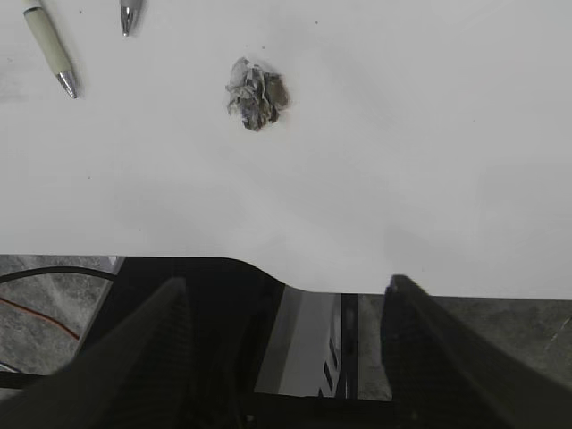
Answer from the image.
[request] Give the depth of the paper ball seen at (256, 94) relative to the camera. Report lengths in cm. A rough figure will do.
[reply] ~25cm.
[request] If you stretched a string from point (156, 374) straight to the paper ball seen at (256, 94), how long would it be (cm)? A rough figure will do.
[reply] ~18cm.
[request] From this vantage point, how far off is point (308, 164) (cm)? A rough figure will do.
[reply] ~28cm.
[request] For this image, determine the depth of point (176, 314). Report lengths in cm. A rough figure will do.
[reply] ~10cm.
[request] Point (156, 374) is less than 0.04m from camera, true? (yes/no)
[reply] No.
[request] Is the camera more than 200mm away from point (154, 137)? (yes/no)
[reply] Yes.
